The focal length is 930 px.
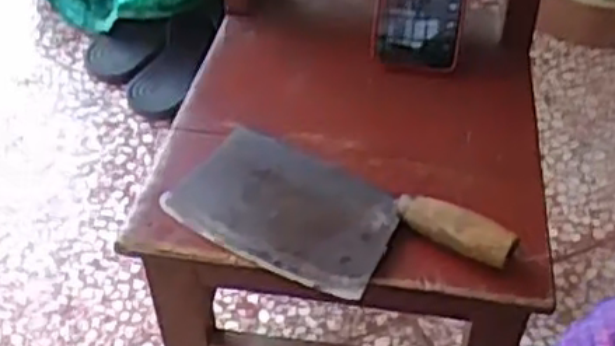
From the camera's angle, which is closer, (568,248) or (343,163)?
(343,163)

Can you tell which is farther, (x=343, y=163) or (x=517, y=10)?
(x=517, y=10)

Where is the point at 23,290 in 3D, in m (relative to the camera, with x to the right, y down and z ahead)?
(-0.317, 0.132, 1.043)

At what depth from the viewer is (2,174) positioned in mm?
1119

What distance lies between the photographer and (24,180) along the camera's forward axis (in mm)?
1118

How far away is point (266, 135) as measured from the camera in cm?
75.9

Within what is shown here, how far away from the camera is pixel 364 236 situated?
27.41 inches

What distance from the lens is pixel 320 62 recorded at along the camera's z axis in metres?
0.817

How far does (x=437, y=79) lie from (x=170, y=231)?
10.61 inches

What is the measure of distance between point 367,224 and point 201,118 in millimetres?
178

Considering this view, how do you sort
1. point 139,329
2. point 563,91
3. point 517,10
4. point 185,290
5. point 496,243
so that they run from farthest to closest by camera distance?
point 563,91 → point 139,329 → point 517,10 → point 185,290 → point 496,243

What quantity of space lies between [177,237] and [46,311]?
14.94 inches

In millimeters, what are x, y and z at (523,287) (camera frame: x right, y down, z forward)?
(159, 85, 676)

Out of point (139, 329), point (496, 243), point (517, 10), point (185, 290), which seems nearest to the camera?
point (496, 243)

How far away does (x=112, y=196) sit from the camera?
1.120 metres

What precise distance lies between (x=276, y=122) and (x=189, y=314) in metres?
0.179

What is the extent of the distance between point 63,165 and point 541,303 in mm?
656

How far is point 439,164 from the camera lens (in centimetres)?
77.0

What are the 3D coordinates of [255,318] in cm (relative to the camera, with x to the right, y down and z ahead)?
(-5.8, 16.5, 104.2)

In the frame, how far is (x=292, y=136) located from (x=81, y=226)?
0.415 m

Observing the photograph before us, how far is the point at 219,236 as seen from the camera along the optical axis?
718 millimetres

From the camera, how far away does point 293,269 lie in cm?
68.1

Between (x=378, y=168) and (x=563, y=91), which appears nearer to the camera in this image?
(x=378, y=168)
